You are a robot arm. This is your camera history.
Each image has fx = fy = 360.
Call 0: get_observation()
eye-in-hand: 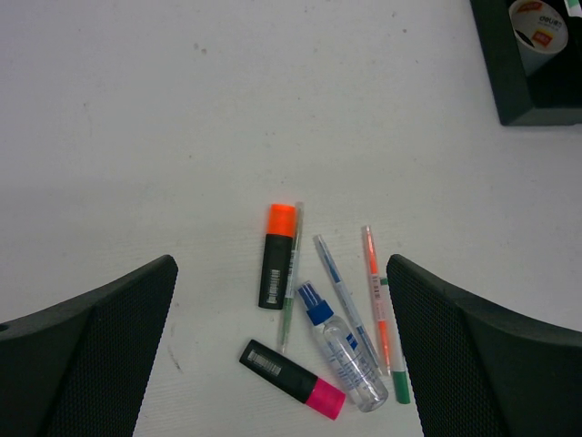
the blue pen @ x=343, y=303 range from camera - 14.1 inches
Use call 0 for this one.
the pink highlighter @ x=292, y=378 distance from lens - 12.6 inches
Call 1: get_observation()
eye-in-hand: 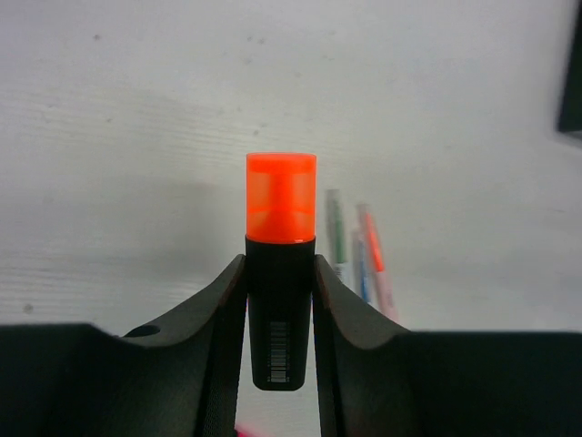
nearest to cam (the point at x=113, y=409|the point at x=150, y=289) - the point at x=113, y=409
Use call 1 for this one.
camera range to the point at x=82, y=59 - 7.3 inches
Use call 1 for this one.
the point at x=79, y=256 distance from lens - 7.6 inches
